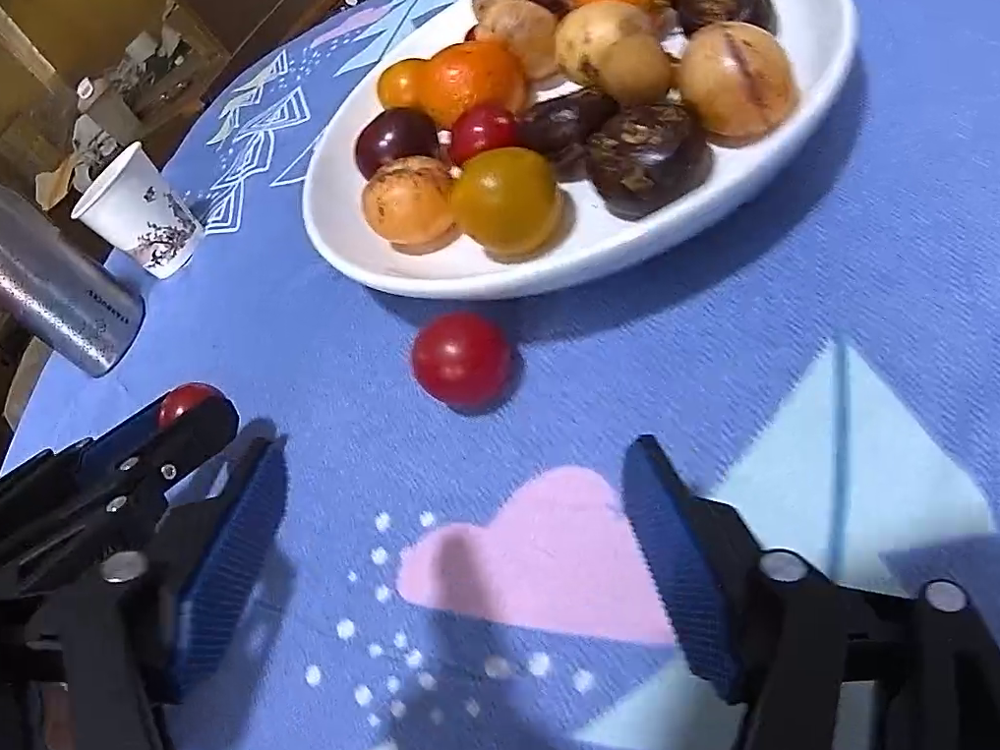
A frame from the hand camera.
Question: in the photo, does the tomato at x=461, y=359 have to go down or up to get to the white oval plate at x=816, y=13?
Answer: up

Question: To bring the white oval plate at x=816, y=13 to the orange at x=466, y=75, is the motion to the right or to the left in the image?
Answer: left

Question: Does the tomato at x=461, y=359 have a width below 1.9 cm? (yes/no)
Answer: no

